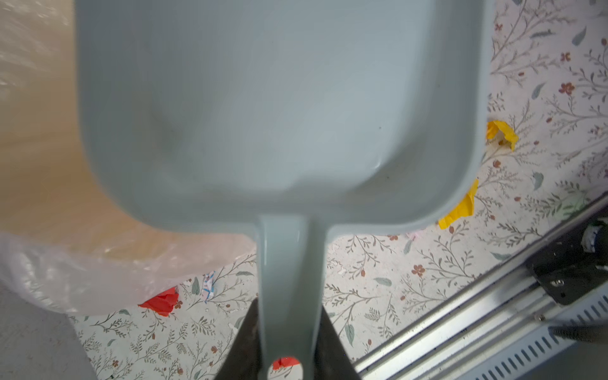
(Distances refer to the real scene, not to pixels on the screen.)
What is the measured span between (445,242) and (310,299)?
37.3 cm

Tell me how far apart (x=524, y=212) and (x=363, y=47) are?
43.3 cm

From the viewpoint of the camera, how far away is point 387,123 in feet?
0.234

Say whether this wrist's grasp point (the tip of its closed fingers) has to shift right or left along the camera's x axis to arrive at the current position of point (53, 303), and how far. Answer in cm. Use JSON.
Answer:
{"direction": "left", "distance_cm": 16.2}

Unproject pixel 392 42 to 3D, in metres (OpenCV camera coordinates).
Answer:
(0.034, -0.044, 0.068)

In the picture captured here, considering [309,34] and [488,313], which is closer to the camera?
[309,34]

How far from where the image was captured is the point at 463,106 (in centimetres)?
6.2

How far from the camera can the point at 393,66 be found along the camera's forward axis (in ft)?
0.226

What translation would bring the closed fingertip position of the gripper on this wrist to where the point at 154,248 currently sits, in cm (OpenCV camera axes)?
(-8.1, -1.6, 4.0)

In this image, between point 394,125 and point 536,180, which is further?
point 536,180

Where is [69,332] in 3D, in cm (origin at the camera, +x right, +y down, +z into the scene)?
(-50.7, 31.5, 49.7)

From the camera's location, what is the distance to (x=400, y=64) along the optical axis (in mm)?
69

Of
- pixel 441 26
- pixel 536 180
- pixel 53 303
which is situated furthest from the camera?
pixel 536 180

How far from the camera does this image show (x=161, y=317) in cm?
41.9

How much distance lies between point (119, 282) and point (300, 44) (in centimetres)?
17.5

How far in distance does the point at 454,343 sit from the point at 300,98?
44.9 cm

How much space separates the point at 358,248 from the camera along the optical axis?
0.362 metres

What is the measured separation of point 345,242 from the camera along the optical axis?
36.6cm

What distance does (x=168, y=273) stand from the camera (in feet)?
0.457

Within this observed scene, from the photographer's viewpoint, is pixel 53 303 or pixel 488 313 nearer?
pixel 53 303

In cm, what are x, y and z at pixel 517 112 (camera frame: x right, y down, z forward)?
(36.1, -11.1, 33.1)

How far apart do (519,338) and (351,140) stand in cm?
46.5

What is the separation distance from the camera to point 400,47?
68 millimetres

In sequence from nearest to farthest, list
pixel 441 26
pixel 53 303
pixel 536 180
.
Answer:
pixel 441 26
pixel 53 303
pixel 536 180

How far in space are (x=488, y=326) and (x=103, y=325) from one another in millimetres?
702

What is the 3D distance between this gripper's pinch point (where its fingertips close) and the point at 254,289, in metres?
0.324

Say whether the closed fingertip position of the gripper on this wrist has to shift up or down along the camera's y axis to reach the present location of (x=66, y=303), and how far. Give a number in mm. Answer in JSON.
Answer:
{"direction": "down", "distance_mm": 24}
